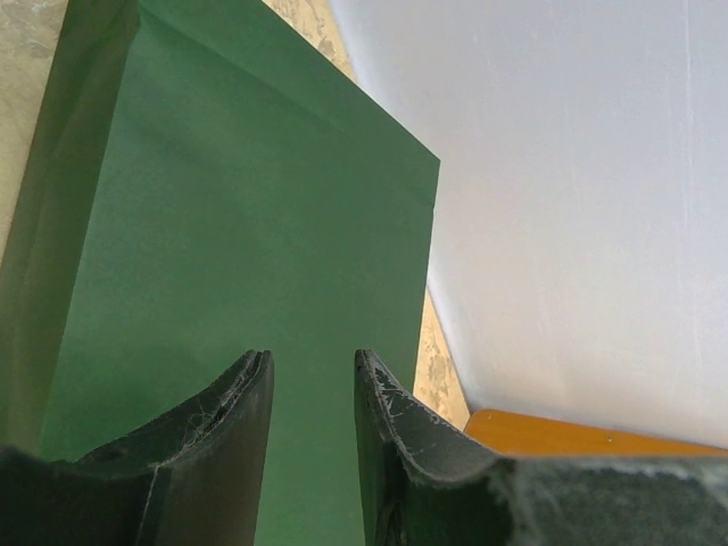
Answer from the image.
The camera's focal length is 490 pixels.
| point (x=287, y=389) z-depth | 23.3 cm |
| point (x=57, y=455) depth (from camera) | 15.3 cm |
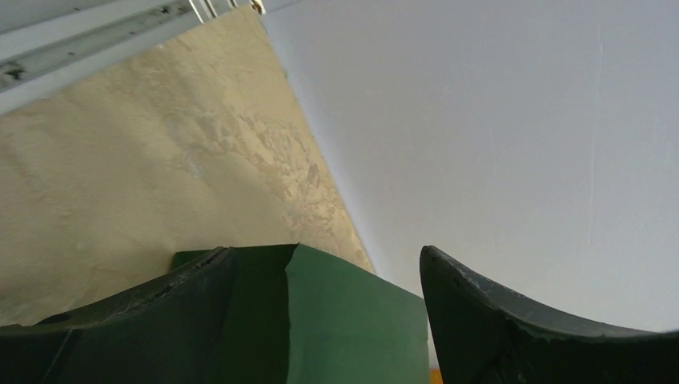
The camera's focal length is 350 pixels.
| point (x=609, y=302) z-depth | 38.7 cm |
| point (x=36, y=223) depth (from camera) | 13.6 cm |
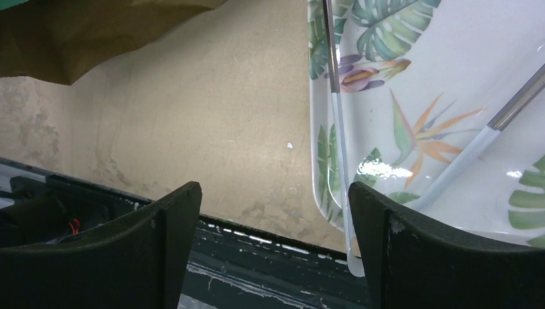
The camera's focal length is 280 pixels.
| point (x=286, y=206) z-depth | 27.7 cm |
| point (x=481, y=118) depth (from camera) | 19.6 cm |
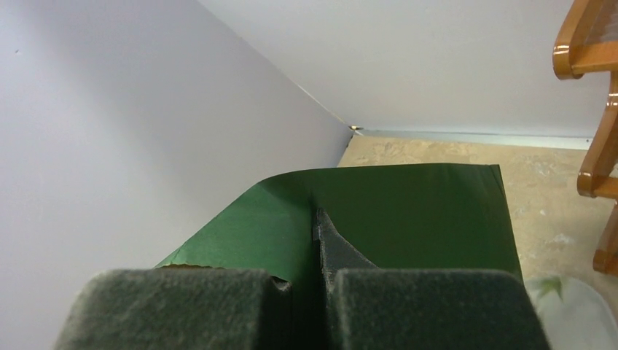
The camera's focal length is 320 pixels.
| point (x=412, y=127) z-depth | 74.2 cm |
| point (x=189, y=152) depth (from camera) | 72.4 cm |
